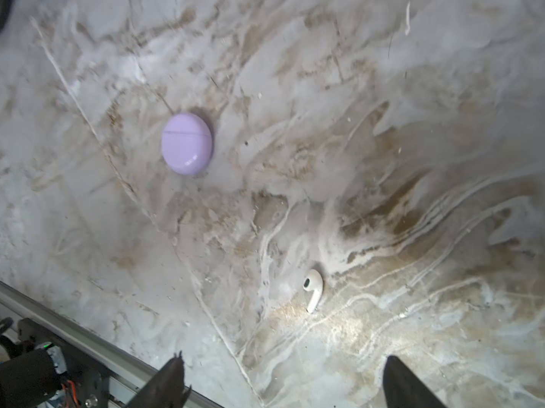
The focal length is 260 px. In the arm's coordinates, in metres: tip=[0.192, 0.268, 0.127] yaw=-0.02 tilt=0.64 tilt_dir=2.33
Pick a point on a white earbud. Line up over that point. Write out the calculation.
White earbud: at (312, 289)
Spot straight below the gripper: (347, 295)
Offset right in the picture ≈ -0.024 m
Offset up in the picture ≈ 0.003 m
Picture right, in the arm's axes = (cos(yaw), sin(yaw)) = (cos(-0.02), sin(-0.02)) = (1.000, -0.020)
Picture up, in the arm's axes = (-sin(yaw), cos(yaw)) = (0.020, 1.000)
Move = offset right × picture right + offset up × picture up = -0.024 × (1.000, -0.020) + 0.003 × (0.020, 1.000) = (-0.024, 0.003) m
Goal = tip + move = (0.192, 0.268) + (-0.024, 0.003) = (0.168, 0.271) m
Distance to move = √((-0.024)² + 0.003²) = 0.024 m
Lined up to begin with (within 0.02 m)? 0.024 ≥ 0.02, so no
